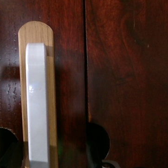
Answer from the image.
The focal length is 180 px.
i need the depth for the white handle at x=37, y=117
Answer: roughly 123 mm
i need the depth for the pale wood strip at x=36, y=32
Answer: roughly 146 mm
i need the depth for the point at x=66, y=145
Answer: roughly 159 mm
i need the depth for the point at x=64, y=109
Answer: roughly 156 mm
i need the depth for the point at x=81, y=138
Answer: roughly 161 mm
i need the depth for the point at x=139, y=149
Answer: roughly 174 mm
